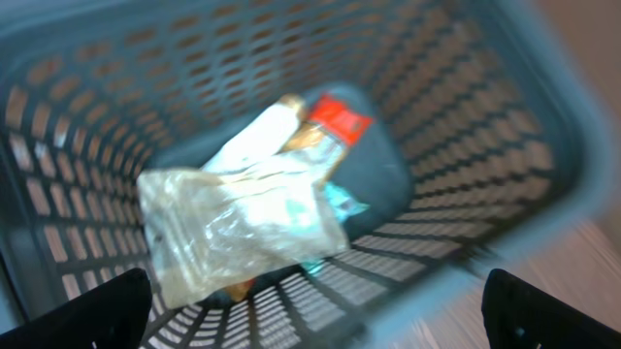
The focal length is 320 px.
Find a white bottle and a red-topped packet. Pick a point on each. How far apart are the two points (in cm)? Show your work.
White bottle: pixel (262, 139), depth ≈ 42.1 cm
Red-topped packet: pixel (333, 129), depth ≈ 44.0 cm
Offset across the image ≈ 9.7 cm
Depth offset = 44.0 - 42.1 = 1.9 cm
Total distance = sqrt(offset across the image^2 + depth offset^2) = sqrt(9.7^2 + 1.9^2) = 9.9 cm
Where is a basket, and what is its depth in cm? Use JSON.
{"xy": [141, 78], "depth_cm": 29.4}
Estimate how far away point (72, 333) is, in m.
0.066
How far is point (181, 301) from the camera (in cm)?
34.9
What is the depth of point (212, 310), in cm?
38.7
